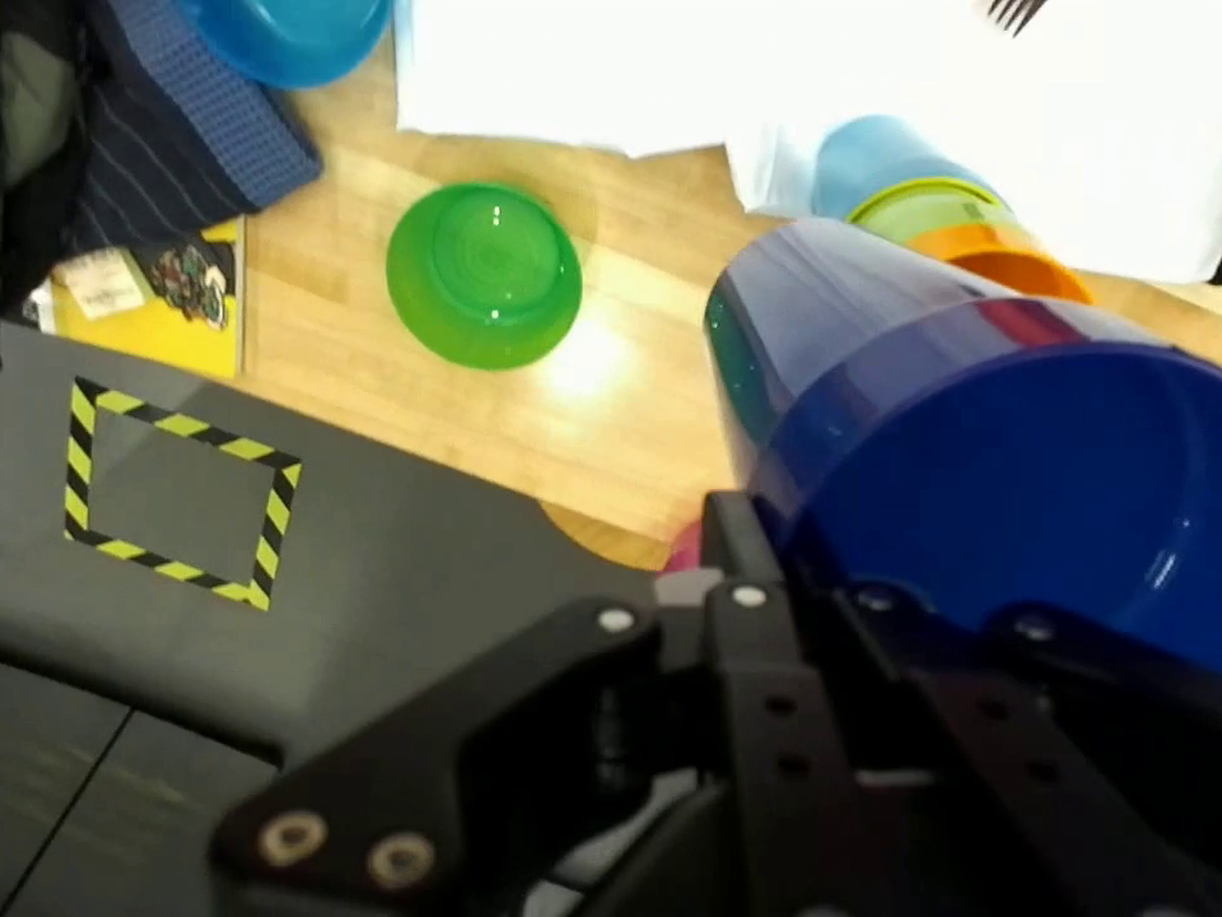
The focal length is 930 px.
Query: Suppose the robot wants the dark blue cup to leave its view as fast as possible. Should it rotate the camera right or left?
Result: Left
Query: Placing a thin print of this photo face up on a lightbox and looking down, which side would the dark blue cup appear on: right or left?
Result: Right
